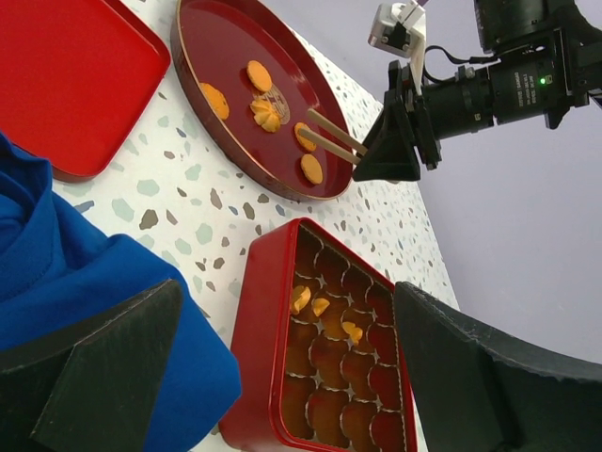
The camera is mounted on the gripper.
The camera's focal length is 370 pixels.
How far away does the point at [499, 405] sit from the point where this was shot in mm? 70 millimetres.
How much more remote from the camera is the point at [557, 179] than the point at [311, 169] in mm? 252 millimetres.
By what amount is the point at [506, 201] deeper than the point at [424, 112] in mm? 441 millimetres.
Check whether the distance from the camera to the point at [349, 190] exceeds 800 millimetres. No.
